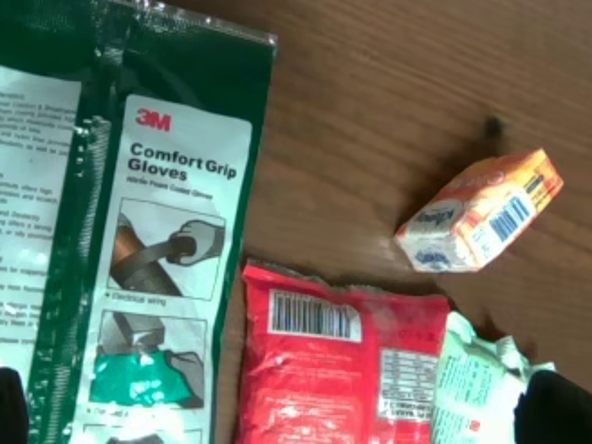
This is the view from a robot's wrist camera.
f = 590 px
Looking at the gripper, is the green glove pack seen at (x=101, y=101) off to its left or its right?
left
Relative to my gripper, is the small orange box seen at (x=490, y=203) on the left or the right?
right
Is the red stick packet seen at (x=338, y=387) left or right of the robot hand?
right
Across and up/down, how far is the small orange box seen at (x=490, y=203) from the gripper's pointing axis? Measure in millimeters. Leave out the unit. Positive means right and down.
107, 54
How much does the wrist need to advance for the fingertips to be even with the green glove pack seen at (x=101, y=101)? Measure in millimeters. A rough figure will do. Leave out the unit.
176
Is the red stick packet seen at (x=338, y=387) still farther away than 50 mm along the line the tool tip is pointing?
yes
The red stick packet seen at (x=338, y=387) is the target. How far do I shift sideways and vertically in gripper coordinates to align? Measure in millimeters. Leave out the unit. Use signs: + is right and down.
32, 120
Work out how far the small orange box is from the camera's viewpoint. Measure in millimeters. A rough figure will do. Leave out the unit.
280
